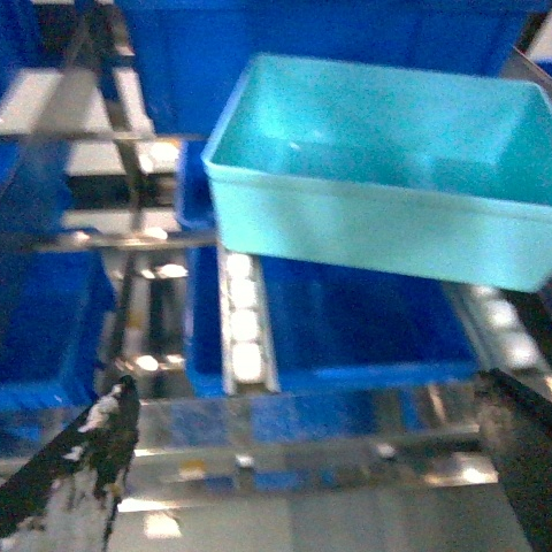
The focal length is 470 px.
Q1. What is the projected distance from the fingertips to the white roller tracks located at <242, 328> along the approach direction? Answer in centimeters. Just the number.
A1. 24.7

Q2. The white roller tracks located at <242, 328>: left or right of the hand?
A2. left

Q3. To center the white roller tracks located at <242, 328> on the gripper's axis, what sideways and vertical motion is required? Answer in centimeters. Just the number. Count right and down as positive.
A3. -3.0, 16.4

